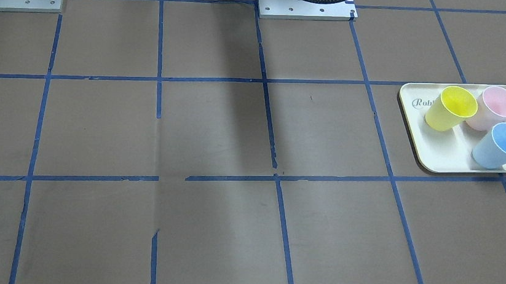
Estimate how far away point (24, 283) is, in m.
0.742
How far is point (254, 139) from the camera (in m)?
0.906
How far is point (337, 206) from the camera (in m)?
0.839
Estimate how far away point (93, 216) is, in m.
0.807
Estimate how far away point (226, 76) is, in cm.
98.3
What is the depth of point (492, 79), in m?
0.999
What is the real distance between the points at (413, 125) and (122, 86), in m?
0.642
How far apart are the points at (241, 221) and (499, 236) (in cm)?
50.1
